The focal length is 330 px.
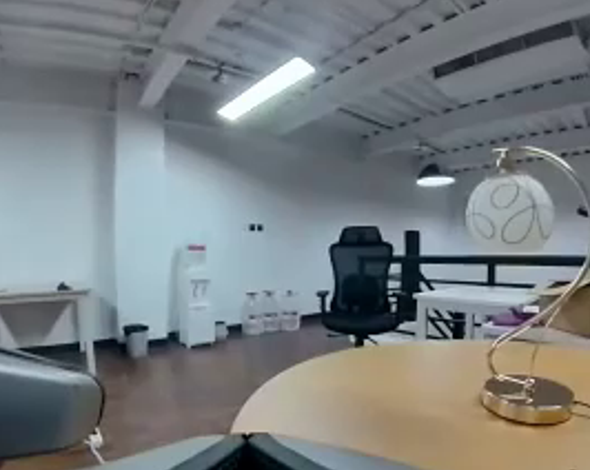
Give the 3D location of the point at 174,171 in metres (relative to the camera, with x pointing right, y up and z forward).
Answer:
(-1.372, 0.750, 3.673)

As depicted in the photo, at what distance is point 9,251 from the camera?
8.424ft

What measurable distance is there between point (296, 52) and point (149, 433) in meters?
3.473

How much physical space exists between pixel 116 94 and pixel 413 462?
13.408 ft

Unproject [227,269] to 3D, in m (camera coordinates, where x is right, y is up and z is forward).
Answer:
(-0.830, -0.420, 4.040)

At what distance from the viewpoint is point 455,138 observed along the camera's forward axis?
5.270m

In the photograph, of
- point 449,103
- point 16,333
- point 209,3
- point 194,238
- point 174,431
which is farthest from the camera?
point 449,103

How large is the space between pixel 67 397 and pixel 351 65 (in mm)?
3949

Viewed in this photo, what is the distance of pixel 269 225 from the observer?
4465 mm

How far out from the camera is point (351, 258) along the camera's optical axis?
270.6 cm

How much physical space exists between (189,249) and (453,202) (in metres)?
4.772

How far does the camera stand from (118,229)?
3136 mm

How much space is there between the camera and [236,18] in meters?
2.600

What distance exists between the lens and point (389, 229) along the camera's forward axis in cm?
596.2

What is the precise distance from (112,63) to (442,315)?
5.521 metres

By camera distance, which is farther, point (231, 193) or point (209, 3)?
point (231, 193)

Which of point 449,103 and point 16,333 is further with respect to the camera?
point 449,103

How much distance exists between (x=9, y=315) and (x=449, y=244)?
6.926 meters

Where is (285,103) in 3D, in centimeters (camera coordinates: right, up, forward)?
(-10.6, 175.2, 434.9)

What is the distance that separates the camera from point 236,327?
4.077 metres

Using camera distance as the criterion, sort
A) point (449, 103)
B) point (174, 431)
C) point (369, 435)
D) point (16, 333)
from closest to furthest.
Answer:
point (369, 435)
point (174, 431)
point (16, 333)
point (449, 103)

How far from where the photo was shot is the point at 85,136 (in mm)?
3097
